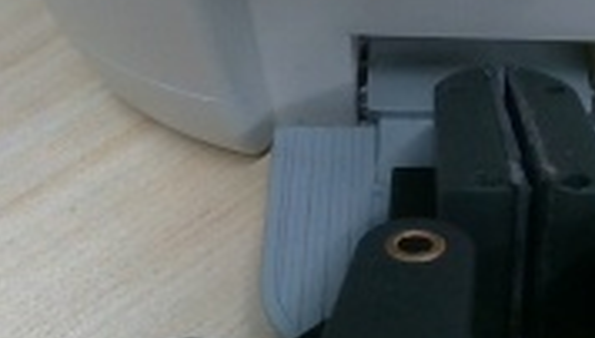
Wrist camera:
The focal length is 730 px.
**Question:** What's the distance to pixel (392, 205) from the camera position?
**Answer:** 9.3 cm

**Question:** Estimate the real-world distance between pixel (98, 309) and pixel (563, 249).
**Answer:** 7.6 cm

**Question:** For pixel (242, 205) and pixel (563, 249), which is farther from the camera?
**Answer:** pixel (242, 205)

